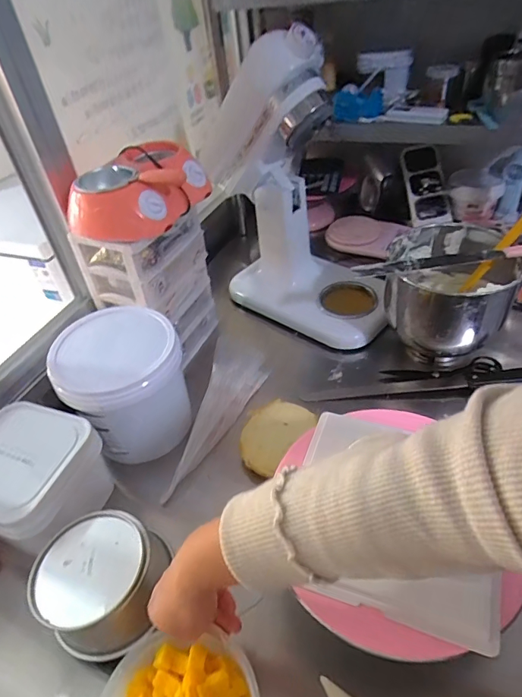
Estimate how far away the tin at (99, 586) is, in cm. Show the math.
Endpoints: (160, 537), (57, 641)
Actual span ~ 18.0 cm
Span in pixels = sqrt((160 - 57)**2 + (641 - 537)**2) = 146 px
Focal length ~ 450 px
Distance from the camera = focal length * actual span / span in pixels = 450 * 18.0 / 146 = 55.5 cm
